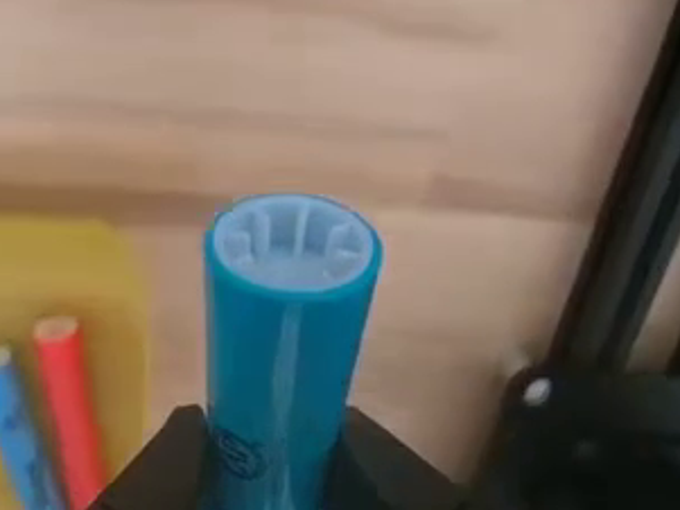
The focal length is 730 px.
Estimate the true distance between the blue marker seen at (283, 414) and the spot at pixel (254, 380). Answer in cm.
0.6 cm.
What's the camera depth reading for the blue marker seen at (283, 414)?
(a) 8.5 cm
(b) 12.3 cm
(a)
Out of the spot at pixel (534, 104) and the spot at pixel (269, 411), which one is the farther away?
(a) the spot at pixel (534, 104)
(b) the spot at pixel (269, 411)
(a)
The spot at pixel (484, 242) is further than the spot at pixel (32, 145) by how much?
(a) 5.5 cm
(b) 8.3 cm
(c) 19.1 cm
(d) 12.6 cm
(a)
